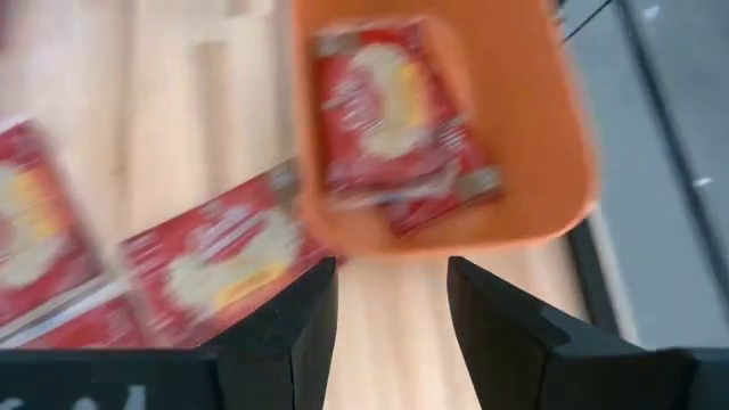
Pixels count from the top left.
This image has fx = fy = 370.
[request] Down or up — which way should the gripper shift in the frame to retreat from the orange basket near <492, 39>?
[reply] down
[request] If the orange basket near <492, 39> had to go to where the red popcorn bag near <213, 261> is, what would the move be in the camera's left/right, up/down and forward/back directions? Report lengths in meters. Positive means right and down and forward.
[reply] [-0.239, +0.192, -0.011]
